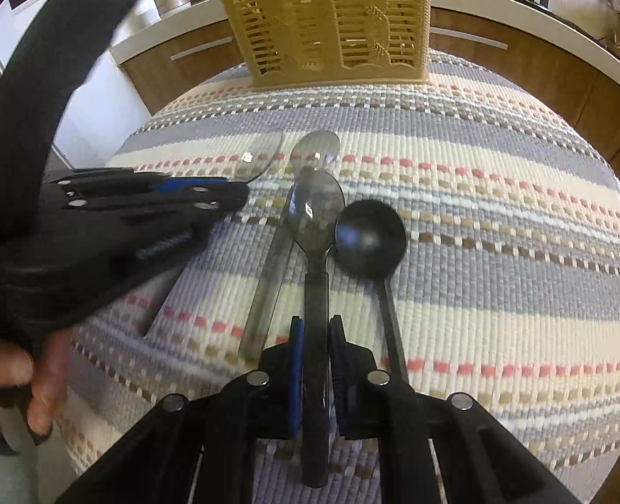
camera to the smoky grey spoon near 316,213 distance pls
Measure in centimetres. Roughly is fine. Estimated at 16 centimetres.
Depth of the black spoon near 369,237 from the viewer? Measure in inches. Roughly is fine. Roughly 6 inches.
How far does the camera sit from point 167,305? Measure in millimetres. Estimated at 158 millimetres.
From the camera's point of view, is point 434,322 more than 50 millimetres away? Yes
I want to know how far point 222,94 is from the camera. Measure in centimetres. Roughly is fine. Roughly 28 centimetres.
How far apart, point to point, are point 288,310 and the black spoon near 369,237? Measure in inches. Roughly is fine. It comes to 2 inches.
